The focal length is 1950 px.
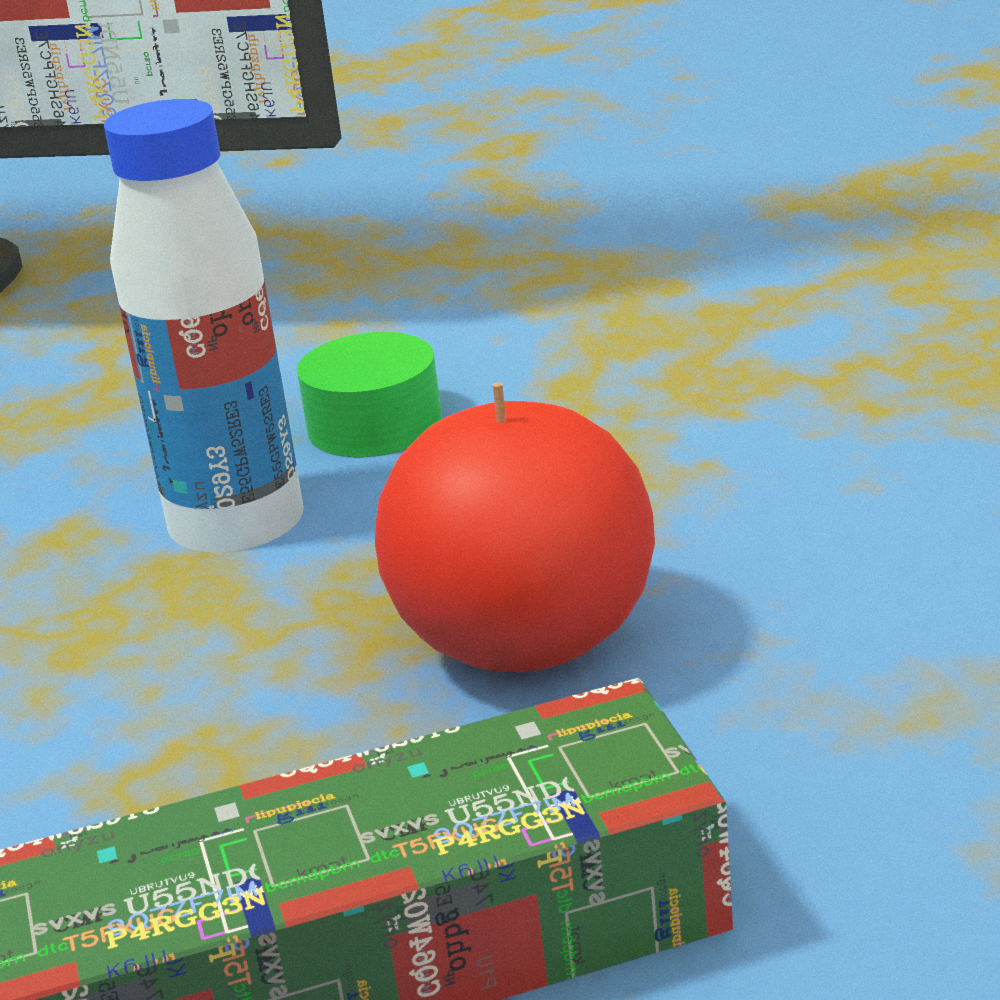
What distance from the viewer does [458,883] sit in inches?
15.29

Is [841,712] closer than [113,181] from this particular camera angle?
Yes

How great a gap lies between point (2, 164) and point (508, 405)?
1.654ft

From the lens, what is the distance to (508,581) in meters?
0.472

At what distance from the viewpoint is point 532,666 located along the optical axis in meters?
0.494

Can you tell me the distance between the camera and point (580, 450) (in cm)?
48.4

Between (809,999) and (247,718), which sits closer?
(809,999)

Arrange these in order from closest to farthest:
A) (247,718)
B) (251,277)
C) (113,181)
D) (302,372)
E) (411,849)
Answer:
(411,849), (247,718), (251,277), (302,372), (113,181)

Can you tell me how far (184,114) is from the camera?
0.537 metres

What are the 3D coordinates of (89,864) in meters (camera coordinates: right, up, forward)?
(-0.084, -0.075, 0.402)

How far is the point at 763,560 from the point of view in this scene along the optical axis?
1.794 feet

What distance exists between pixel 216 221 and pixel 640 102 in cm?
40.9

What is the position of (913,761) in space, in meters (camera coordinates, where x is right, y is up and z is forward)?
(0.098, -0.062, 0.462)

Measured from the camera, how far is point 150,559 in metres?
0.582

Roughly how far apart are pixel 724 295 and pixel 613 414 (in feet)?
0.320

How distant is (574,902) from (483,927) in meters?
0.020

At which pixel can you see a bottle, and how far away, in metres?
(199,332), 0.547 metres

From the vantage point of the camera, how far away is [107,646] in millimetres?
543
